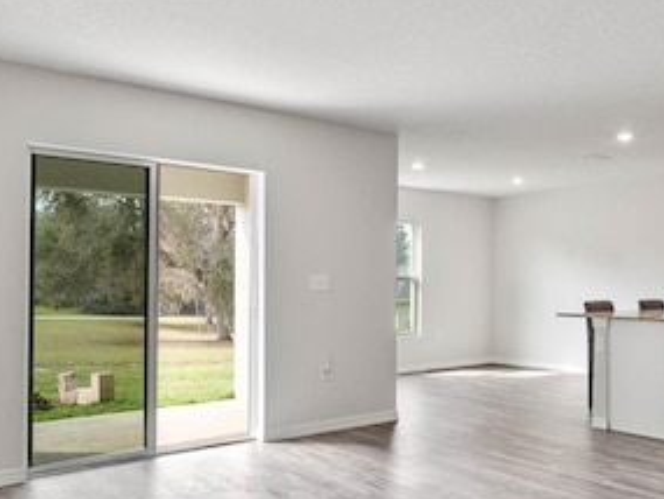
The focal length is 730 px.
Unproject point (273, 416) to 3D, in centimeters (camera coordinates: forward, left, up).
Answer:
(568, 41, -126)

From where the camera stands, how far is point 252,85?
197 inches

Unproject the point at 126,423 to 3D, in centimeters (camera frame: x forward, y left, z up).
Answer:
(527, 134, -117)

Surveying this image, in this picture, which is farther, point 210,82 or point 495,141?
point 495,141

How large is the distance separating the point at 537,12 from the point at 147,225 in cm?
301

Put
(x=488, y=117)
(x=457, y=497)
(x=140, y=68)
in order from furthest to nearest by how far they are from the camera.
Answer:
(x=488, y=117) → (x=140, y=68) → (x=457, y=497)

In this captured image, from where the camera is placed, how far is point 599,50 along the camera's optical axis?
3.88 metres

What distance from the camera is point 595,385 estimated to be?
18.7 ft

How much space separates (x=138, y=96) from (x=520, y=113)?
2691 mm

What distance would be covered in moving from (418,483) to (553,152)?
4.01m

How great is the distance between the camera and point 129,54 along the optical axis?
446 cm

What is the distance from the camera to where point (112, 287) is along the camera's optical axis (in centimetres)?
515

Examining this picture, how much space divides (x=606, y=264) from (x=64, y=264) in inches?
257

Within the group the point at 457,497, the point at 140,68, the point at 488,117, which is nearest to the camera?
the point at 457,497

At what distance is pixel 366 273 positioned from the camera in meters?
6.23

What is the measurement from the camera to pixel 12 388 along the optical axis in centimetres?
475

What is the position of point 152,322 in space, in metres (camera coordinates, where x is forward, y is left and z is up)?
(5.22, 1.16, -0.49)

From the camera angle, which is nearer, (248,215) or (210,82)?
(210,82)

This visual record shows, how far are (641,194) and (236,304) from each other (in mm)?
5254

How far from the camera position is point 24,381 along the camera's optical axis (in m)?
4.78

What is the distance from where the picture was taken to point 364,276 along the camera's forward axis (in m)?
6.22

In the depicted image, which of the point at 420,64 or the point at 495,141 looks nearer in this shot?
the point at 420,64

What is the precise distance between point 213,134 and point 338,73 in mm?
1285
